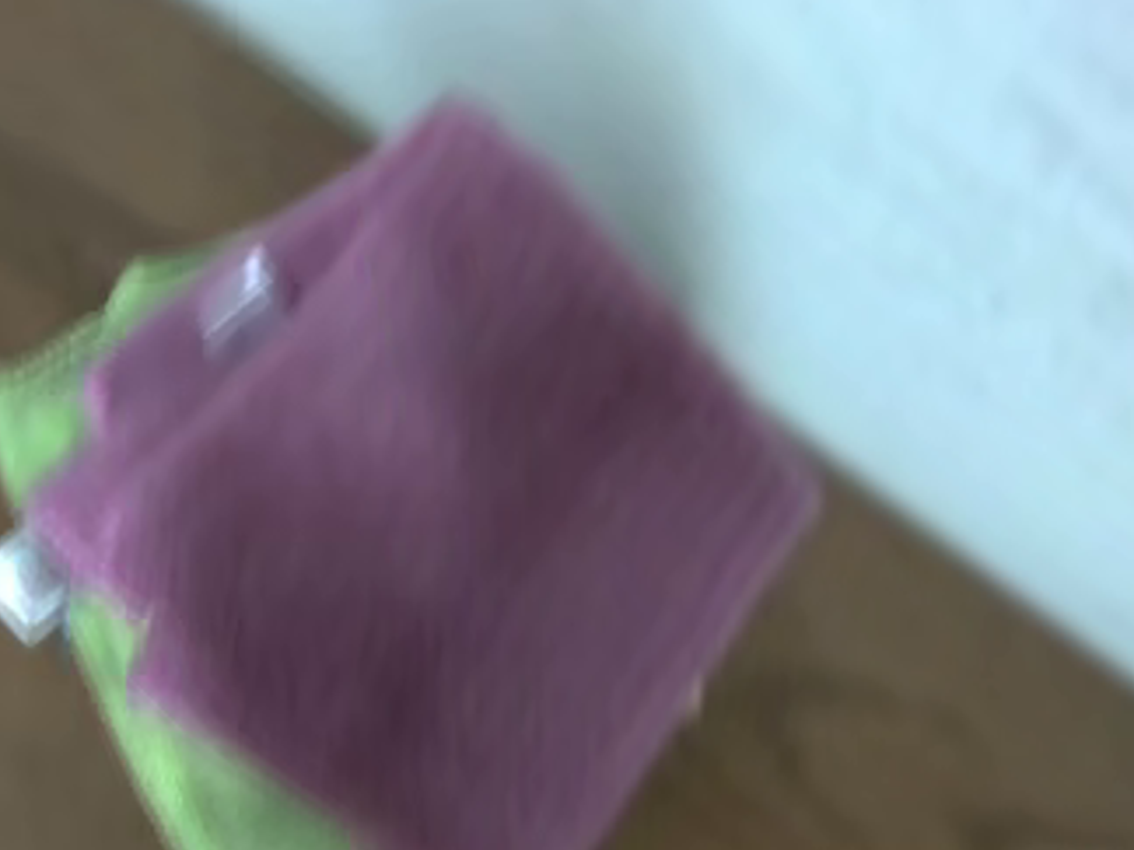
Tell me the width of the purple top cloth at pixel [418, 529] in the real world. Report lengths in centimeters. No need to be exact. 15 cm.
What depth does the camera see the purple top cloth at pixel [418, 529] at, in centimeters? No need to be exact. 25 cm.
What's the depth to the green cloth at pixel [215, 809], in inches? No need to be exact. 11 in.
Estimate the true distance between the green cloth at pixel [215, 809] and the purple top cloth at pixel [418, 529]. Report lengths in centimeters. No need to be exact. 8 cm.
